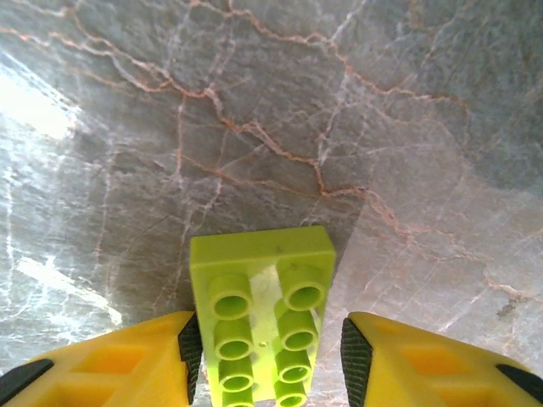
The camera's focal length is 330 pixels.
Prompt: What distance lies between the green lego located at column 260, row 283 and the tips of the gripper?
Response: Estimated at 1.0 inches.

